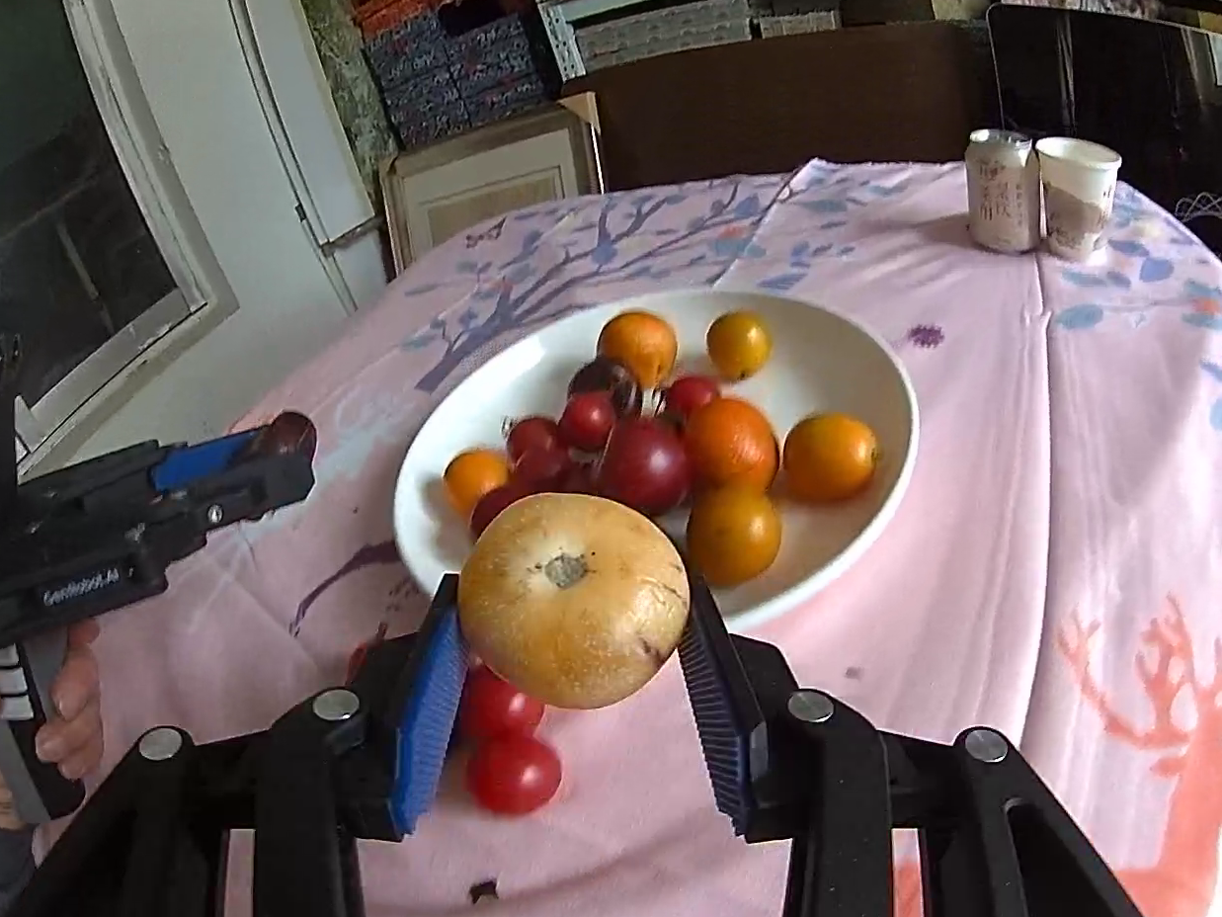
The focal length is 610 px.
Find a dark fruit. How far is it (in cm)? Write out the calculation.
Location: (646, 474)
Endpoints: (605, 448), (690, 481)
Apparent size = sqrt((690 - 605)**2 + (481 - 448)**2) = 91 px
Actual size ~ 3.6 cm
Depth = focal length * actual size / apparent size = 610 * 3.6 / 91 = 24.1 cm
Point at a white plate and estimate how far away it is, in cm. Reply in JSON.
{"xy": [827, 364], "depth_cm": 30.4}
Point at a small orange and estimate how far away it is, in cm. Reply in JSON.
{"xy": [832, 453], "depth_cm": 23.1}
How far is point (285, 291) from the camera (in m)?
1.395
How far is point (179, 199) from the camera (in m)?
1.139
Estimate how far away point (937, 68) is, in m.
0.847
